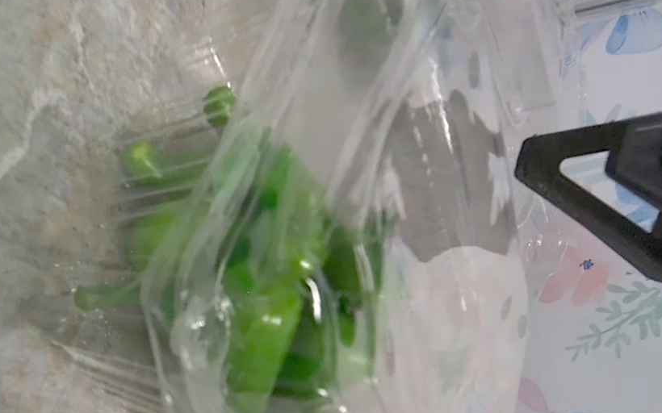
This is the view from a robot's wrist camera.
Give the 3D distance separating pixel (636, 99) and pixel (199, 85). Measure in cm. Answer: 76 centimeters
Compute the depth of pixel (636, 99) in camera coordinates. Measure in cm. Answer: 82 centimeters
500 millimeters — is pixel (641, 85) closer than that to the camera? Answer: no
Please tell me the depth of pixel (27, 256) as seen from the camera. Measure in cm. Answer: 11 centimeters
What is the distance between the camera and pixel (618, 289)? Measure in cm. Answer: 74 centimeters
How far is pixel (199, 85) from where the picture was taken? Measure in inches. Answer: 7 inches
